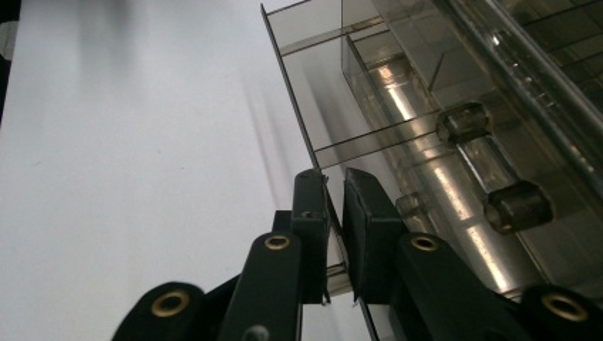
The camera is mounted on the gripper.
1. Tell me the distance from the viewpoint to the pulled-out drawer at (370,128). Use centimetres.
Roughly 18.8 centimetres.
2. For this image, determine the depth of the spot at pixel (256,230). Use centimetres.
It's about 17.0 centimetres away.
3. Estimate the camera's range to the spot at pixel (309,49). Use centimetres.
Maybe 22.3 centimetres.
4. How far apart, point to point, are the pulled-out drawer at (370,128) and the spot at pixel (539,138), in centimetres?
Roughly 12.3 centimetres in a straight line.
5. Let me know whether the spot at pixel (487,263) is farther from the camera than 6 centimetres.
yes
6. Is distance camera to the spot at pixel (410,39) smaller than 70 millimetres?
no
